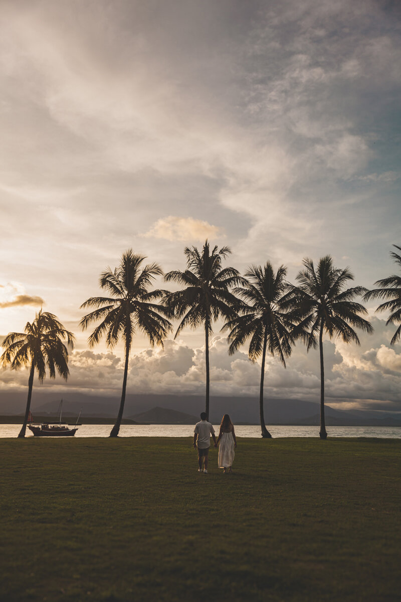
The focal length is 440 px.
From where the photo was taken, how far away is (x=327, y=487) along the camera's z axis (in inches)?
482

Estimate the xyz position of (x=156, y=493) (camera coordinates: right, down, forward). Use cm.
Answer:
(-109, 479, 1086)

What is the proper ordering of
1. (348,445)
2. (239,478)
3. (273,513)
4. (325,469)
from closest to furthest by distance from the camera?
(273,513), (239,478), (325,469), (348,445)

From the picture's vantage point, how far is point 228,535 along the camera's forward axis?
7.11 metres

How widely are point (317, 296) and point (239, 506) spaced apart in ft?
101

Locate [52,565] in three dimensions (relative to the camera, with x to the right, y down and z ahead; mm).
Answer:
(-1910, 3409, 5613)

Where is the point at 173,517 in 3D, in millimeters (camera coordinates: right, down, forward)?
(-524, 4149, 8352)

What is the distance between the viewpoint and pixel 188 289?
111ft

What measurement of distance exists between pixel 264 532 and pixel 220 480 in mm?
6043

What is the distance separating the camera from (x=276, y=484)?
12.5 m

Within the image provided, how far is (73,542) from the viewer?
6637 millimetres

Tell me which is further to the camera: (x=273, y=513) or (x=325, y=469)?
(x=325, y=469)

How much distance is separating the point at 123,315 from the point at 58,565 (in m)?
31.9

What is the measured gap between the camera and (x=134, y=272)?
3872 cm

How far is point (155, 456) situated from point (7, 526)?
43.6 feet

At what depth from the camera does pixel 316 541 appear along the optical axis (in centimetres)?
690

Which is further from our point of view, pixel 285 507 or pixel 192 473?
pixel 192 473

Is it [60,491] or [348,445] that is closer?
[60,491]

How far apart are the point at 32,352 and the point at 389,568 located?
37.0 meters

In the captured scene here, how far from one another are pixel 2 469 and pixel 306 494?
1016 cm

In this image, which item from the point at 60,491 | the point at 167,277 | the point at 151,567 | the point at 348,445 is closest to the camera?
the point at 151,567

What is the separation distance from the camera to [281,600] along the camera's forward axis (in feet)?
15.5

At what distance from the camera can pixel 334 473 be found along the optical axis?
1541cm
